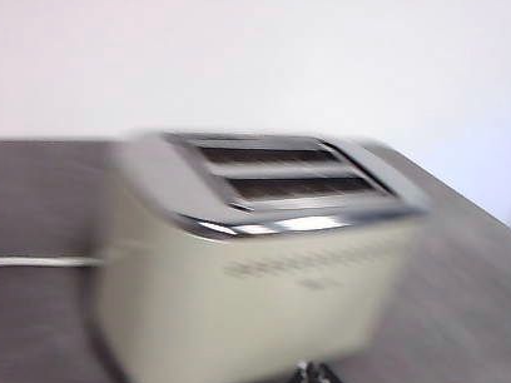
true width of the toaster at 256,252 (inches): 10
the toaster at 256,252 z-depth (inches): 15
